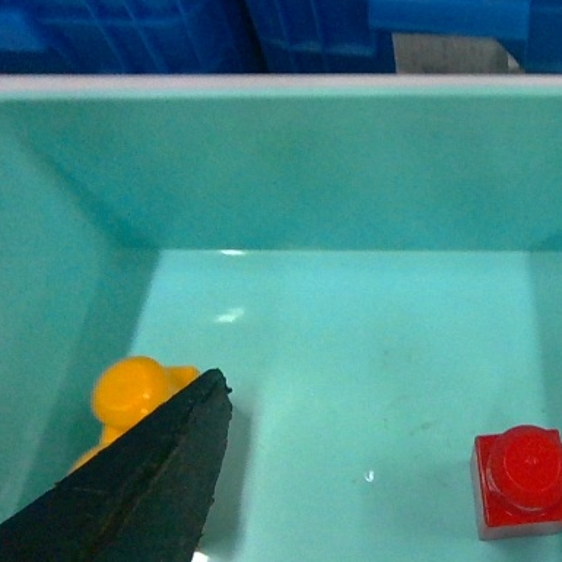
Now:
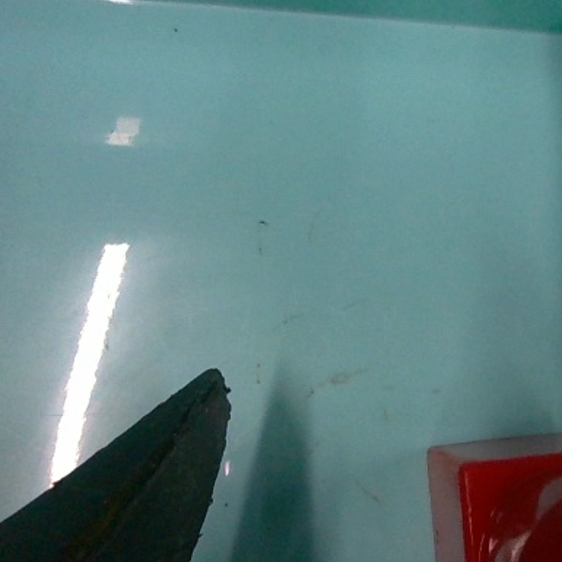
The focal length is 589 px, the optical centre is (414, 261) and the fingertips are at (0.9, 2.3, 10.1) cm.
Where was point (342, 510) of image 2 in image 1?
[427, 490]
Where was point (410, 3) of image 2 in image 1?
[439, 242]
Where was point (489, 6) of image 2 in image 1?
[491, 243]
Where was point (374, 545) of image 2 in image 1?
[443, 507]
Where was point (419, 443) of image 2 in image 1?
[466, 457]
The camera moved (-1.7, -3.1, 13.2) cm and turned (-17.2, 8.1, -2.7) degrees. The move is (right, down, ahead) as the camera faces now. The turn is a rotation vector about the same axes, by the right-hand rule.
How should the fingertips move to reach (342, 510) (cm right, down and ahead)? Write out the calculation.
Same point in image 1: (427, 490)
Lens distortion: small
With the camera's turn undone = (427, 490) rotated by (17.2, -8.1, 2.7) degrees = (339, 302)
Parallax in y = 302 - 510 = -208 px
Pixels from centre = 302 - 261 = 41 px
Depth = (focal length · move down - pixels from centre · move ahead) / parallax = (589 · (-3.1) - 41 · 13.2) / (-208) = (-1825.9 - 541.2) / (-208) = -2367.1 / (-208) = 11.4 cm
Right of the camera = (x - centre x) · depth / focal length = (342 - 414) · 11.4 / 589 = -1.4 cm
Down from the camera = (y - centre y) · depth / focal length = (510 - 261) · 11.4 / 589 = 4.8 cm
Offset = (right, down, depth) - fingertips = (-1.4, 4.8, 11.4) - (0.9, 2.3, 10.1) = (-2.3, 2.5, 1.3) cm
If I closed now, would that point be between the fingertips? no
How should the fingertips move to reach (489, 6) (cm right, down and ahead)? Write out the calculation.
Same point in image 1: (491, 243)
Lens distortion: small
With the camera's turn undone = (491, 243) rotated by (17.2, -8.1, 2.7) degrees = (414, 61)
Parallax in x = 414 - 489 = -75 px
Pixels from centre = 414 - 414 = 0 px
Depth = (focal length · move right - pixels from centre · move ahead) / parallax = (589 · (-1.7) - 0 · 13.2) / (-75) = (-1001.3 - 0) / (-75) = -1001.3 / (-75) = 13.4 cm
Right of the camera = (x - centre x) · depth / focal length = (489 - 414) · 13.4 / 589 = 1.7 cm
Down from the camera = (y - centre y) · depth / focal length = (6 - 261) · 13.4 / 589 = -5.8 cm
Offset = (right, down, depth) - fingertips = (1.7, -5.8, 13.4) - (0.9, 2.3, 10.1) = (0.8, -8.1, 3.3) cm
If I closed now, would that point be between the fingertips? no
